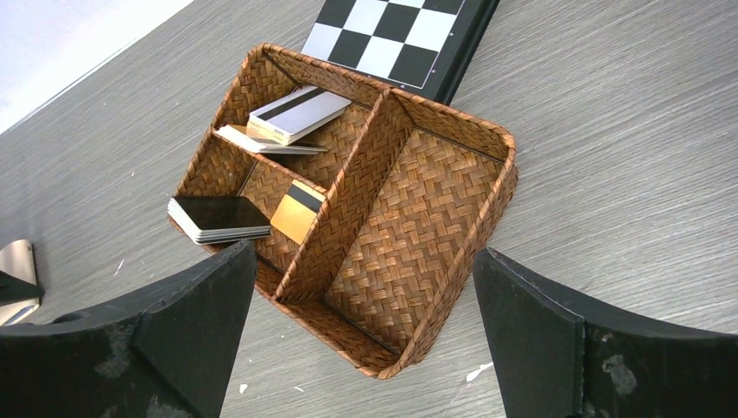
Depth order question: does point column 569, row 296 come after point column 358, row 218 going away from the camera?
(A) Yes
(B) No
(B)
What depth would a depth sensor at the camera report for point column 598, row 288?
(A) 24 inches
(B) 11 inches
(B)
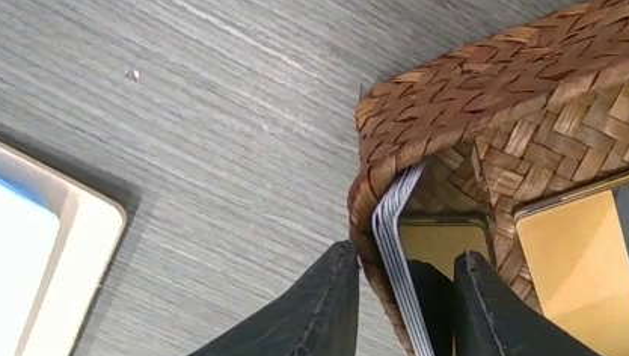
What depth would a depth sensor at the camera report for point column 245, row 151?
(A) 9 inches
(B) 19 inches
(A)
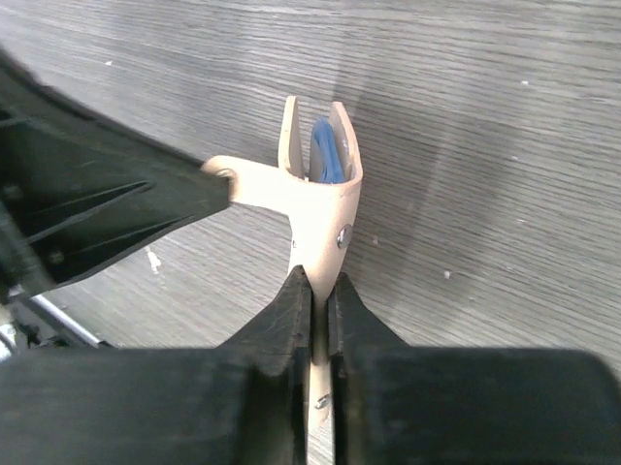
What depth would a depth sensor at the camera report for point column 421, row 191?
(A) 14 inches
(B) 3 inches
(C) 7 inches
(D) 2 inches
(C)
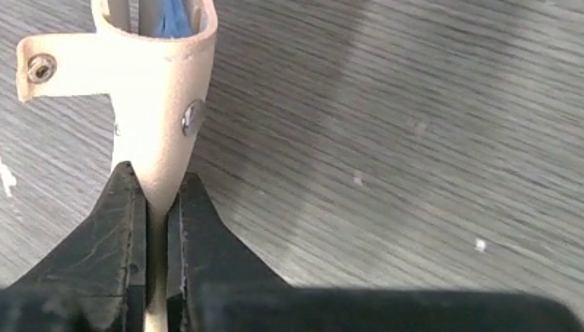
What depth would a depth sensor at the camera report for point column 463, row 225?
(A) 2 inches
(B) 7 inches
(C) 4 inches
(B)
